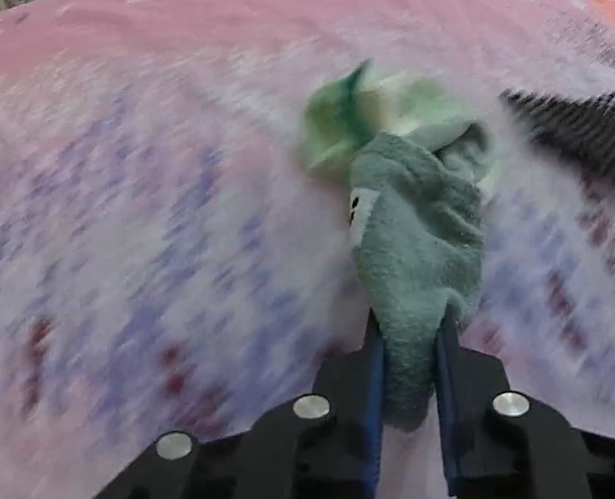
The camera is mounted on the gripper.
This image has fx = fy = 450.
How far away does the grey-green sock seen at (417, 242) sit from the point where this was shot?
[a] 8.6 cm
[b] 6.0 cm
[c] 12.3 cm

[c]

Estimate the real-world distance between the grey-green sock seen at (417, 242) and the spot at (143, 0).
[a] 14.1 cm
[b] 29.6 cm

[b]

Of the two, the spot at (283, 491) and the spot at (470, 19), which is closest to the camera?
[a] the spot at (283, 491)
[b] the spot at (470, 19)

[a]

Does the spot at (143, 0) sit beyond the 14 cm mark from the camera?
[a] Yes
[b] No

[a]

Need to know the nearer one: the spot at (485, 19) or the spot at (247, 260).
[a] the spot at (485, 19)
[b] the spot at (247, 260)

[b]

